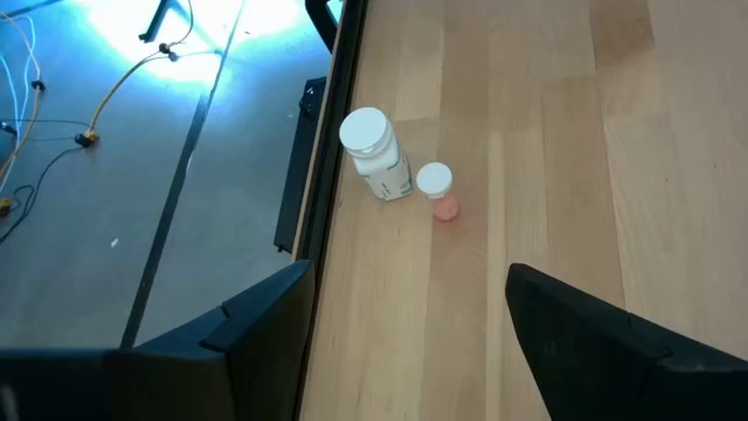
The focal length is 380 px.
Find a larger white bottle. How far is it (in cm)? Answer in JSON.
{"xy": [374, 153], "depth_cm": 29.2}
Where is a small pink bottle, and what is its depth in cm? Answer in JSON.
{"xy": [435, 190], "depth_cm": 27.8}
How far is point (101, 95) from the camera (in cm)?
229.0
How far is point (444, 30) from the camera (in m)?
0.417
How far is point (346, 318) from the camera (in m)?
0.327
